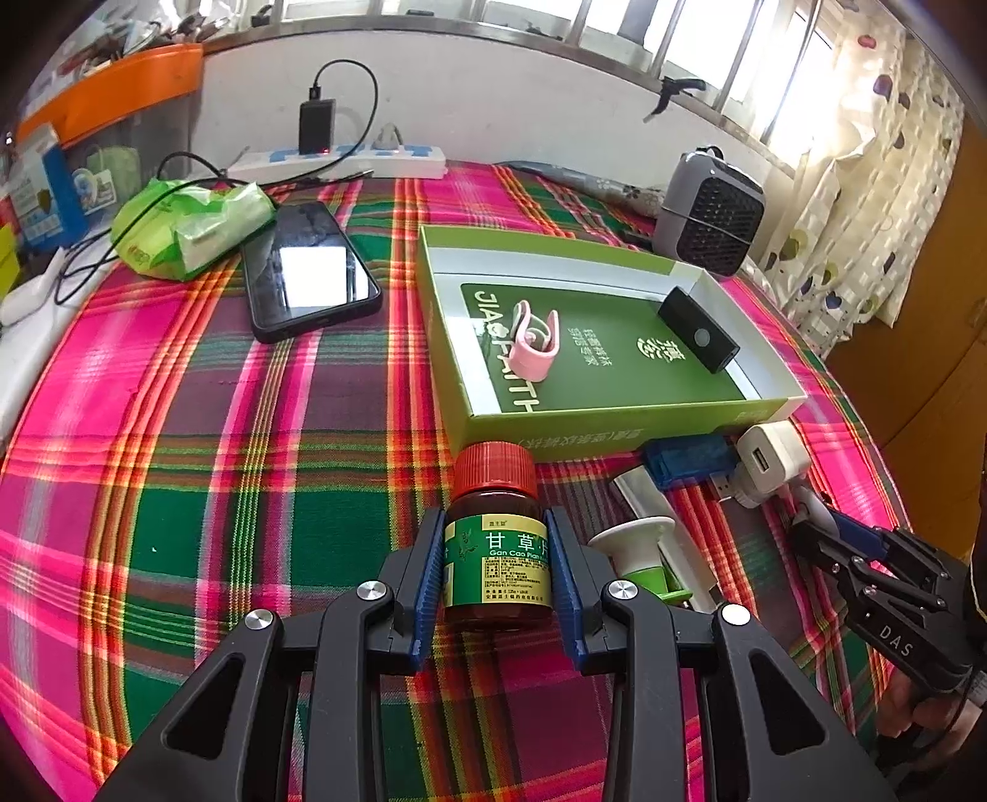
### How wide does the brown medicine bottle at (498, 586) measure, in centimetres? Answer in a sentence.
In reality, the brown medicine bottle at (498, 586) is 2.8 cm wide.

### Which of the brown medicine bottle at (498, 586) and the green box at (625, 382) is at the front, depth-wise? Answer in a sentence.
Of the brown medicine bottle at (498, 586) and the green box at (625, 382), the camera is closer to the brown medicine bottle.

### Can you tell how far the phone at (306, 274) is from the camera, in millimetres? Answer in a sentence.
The distance between the lens and the phone at (306, 274) is 194 mm.

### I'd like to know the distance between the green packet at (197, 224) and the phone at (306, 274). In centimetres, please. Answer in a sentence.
The Euclidean distance from the green packet at (197, 224) to the phone at (306, 274) measures 9.0 cm.

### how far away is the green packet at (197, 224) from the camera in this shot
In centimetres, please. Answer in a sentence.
Looking through the camera, the green packet at (197, 224) is about 15.9 cm away.

